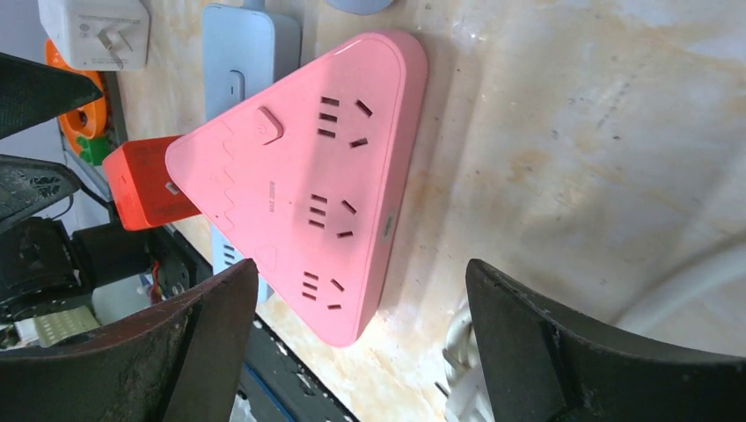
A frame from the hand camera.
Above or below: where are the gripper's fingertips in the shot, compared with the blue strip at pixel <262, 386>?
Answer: above
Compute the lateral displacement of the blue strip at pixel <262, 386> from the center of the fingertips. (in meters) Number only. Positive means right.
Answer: -0.094
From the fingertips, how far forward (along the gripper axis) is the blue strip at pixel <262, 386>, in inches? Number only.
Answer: 0.8
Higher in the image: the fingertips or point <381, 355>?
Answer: the fingertips
